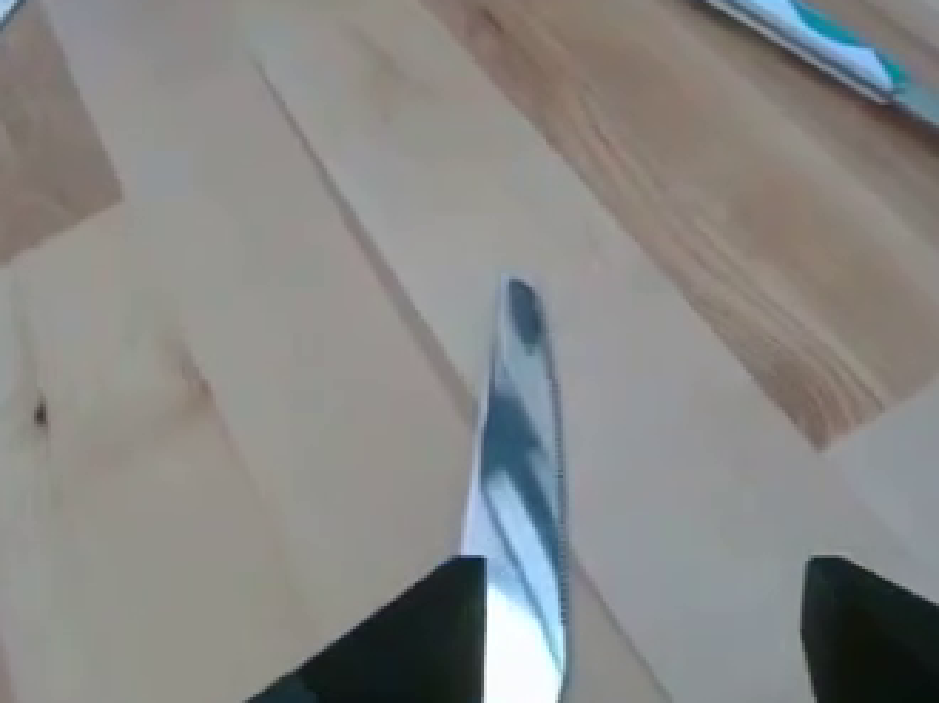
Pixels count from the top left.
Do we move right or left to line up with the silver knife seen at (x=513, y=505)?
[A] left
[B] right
[A] left
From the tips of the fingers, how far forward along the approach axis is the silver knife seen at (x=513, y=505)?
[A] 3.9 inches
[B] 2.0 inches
[B] 2.0 inches
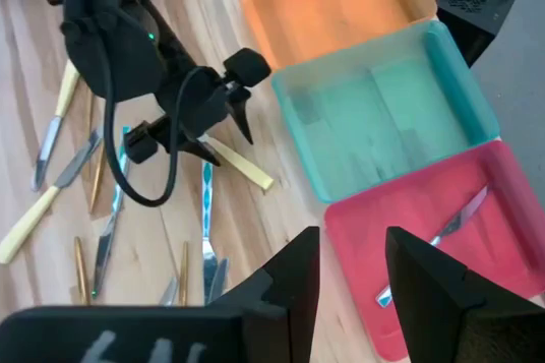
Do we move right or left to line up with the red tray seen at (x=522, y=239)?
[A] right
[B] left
[A] right
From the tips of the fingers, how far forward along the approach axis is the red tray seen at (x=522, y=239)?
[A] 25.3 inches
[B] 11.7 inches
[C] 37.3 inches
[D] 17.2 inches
[B] 11.7 inches
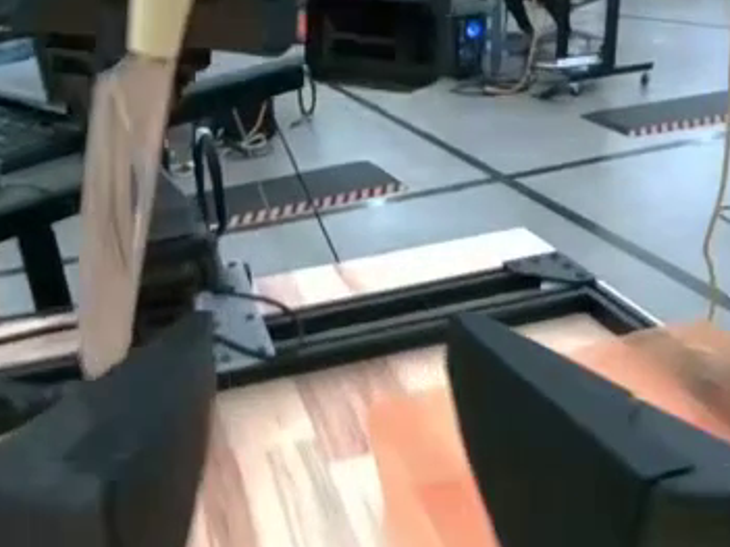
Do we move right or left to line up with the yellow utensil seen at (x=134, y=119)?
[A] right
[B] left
[B] left
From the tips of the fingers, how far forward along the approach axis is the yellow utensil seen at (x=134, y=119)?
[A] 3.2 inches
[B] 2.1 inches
[B] 2.1 inches
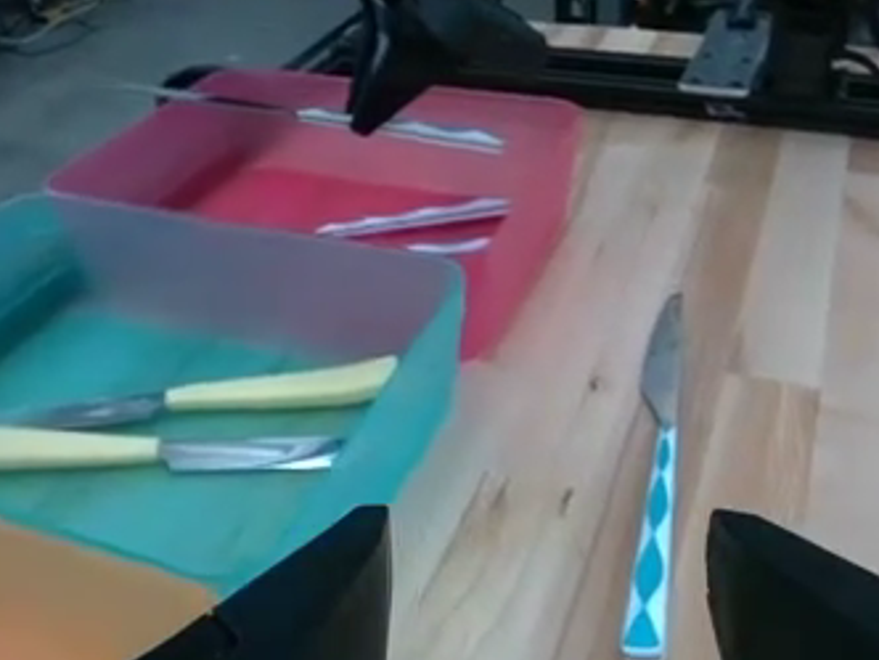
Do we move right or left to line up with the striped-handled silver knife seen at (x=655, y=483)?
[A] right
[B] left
[A] right
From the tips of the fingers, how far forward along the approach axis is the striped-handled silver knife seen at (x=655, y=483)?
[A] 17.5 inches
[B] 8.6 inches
[B] 8.6 inches
